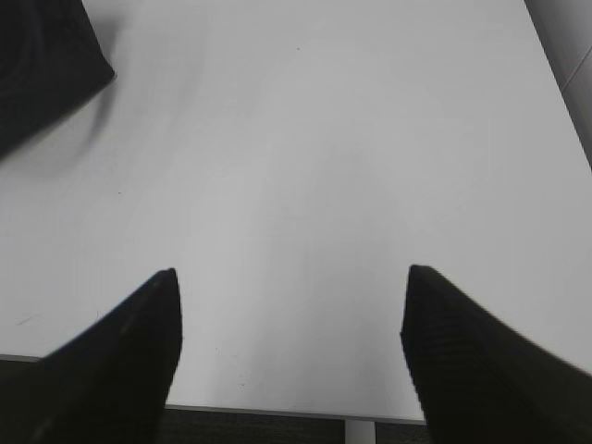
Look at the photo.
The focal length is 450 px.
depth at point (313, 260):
14.6 inches
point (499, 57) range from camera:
20.6 inches
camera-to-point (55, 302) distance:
13.4 inches
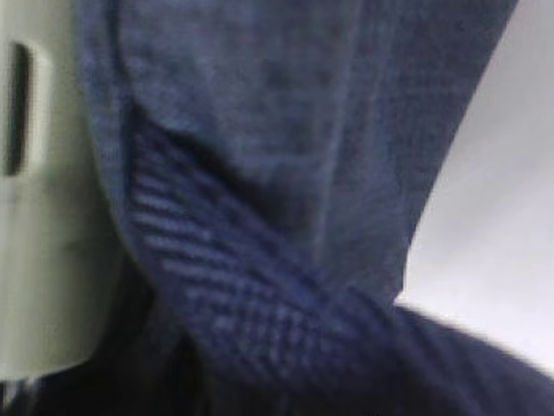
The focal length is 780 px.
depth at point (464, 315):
9.3 inches
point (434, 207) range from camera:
9.4 inches
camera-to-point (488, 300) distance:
9.2 inches
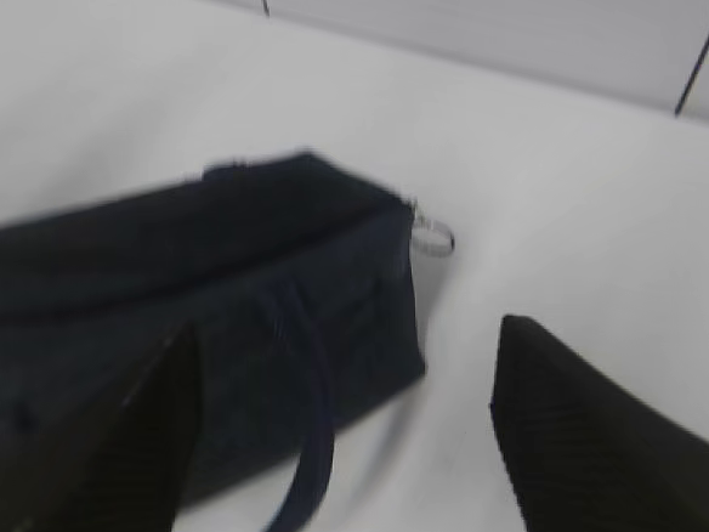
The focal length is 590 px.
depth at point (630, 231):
16.7 inches
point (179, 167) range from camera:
20.3 inches
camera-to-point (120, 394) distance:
3.5 inches
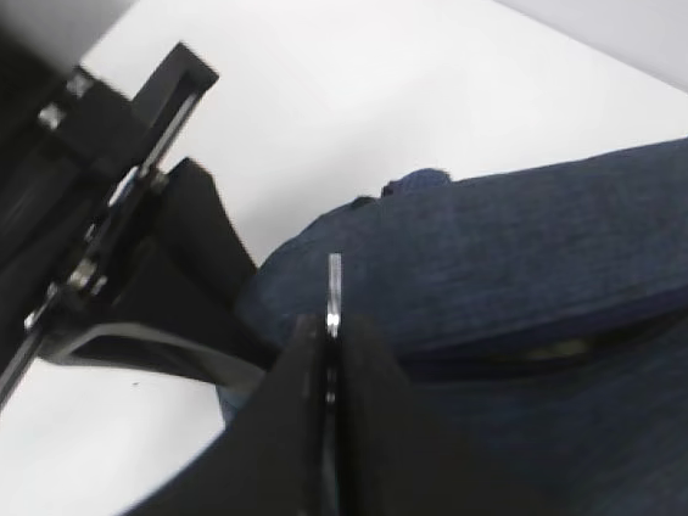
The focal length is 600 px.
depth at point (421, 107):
18.0 inches
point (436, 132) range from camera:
17.6 inches
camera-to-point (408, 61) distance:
19.1 inches
